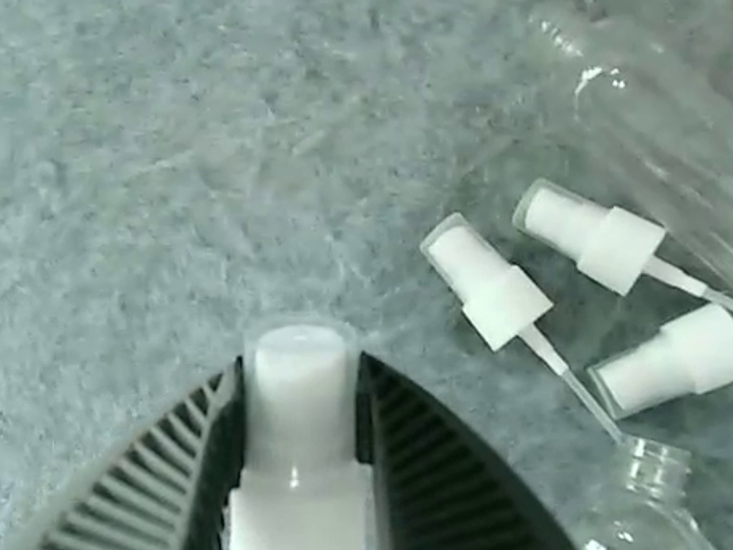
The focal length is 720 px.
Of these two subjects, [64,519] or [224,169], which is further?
[224,169]

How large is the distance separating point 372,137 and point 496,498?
0.545 ft

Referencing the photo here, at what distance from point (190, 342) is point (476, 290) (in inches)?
3.87

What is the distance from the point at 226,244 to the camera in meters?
0.24

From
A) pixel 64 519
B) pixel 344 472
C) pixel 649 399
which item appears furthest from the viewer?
pixel 649 399

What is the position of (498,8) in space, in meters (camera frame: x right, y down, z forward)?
(0.043, -0.087, 0.243)

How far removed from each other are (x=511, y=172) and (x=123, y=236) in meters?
0.14

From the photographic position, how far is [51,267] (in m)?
0.26

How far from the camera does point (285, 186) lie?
0.24m

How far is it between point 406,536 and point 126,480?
0.126 ft

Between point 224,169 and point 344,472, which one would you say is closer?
point 344,472

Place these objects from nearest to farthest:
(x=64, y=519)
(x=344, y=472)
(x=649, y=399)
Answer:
(x=64, y=519), (x=344, y=472), (x=649, y=399)

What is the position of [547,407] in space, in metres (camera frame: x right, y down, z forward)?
(0.055, 0.040, 0.218)

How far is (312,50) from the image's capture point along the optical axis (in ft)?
0.83

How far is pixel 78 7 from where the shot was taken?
0.27 metres

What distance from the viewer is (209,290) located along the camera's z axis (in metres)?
0.24

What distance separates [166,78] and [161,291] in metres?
0.08

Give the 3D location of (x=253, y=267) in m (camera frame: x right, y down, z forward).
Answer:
(-0.038, -0.002, 0.242)

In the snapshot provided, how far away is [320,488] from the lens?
12.7 cm

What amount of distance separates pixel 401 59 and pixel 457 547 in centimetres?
19.0

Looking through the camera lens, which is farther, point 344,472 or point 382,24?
point 382,24

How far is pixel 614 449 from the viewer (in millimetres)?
213

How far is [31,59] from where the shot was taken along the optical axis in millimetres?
271
